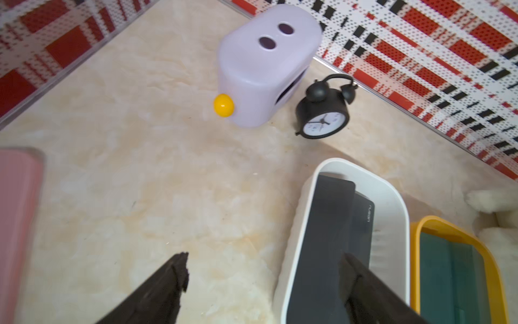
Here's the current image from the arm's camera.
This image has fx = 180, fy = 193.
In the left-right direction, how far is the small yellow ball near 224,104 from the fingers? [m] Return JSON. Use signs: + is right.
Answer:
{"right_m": -0.053}
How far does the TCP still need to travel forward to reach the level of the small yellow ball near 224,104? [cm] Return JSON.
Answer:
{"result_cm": 19.8}
